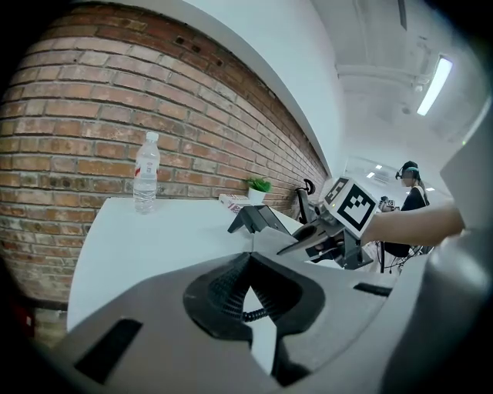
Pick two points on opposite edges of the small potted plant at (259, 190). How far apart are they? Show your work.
True size: about 12.0 cm
Edges: (249, 192), (269, 189)
Apparent size = sqrt((269 - 249)^2 + (192 - 189)^2) = 20 px
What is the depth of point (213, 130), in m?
0.456
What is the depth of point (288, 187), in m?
1.154
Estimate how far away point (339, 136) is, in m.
1.658
